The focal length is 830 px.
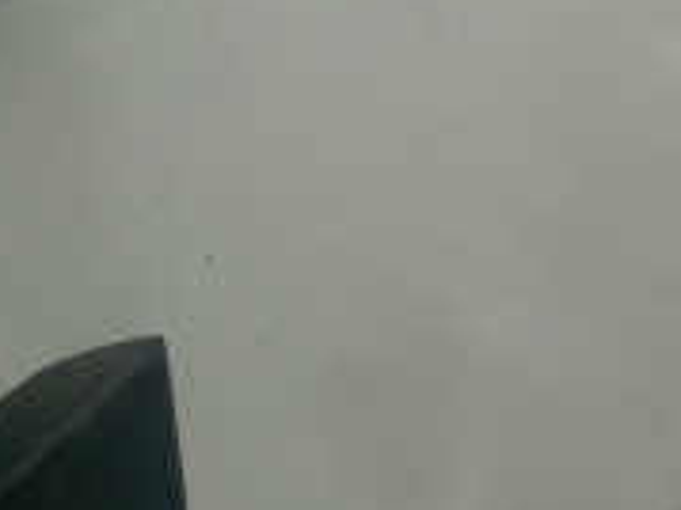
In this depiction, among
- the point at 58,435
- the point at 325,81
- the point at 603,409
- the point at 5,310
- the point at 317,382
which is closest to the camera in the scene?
the point at 58,435

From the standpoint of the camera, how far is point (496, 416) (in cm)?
19.0

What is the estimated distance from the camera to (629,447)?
0.18m

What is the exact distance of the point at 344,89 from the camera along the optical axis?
0.27 metres

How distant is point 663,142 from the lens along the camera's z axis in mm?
221

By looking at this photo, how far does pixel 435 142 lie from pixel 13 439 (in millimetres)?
185

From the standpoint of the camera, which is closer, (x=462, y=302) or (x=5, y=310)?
(x=462, y=302)

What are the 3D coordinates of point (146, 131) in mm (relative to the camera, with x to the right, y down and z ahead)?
(-58, -38, 277)

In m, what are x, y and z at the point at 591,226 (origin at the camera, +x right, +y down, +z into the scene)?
(0.066, -0.008, 0.212)

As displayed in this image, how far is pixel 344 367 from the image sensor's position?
0.686ft

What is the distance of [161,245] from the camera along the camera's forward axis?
0.816 ft

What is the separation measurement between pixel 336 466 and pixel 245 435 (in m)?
0.03

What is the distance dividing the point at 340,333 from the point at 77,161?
0.11m

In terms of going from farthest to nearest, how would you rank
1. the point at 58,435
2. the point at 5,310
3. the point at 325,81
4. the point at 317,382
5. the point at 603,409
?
the point at 325,81
the point at 5,310
the point at 317,382
the point at 603,409
the point at 58,435

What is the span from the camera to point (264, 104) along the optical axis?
271 mm

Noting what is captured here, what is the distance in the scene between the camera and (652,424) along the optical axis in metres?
0.18

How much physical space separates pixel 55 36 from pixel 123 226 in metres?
0.10

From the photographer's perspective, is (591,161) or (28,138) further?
(28,138)

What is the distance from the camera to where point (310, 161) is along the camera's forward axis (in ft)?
0.83

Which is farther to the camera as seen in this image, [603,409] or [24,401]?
[603,409]

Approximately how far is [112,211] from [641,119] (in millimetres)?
156

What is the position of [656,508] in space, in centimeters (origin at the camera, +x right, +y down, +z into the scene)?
(6.8, 5.5, 16.7)

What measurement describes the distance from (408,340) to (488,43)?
10.6 centimetres
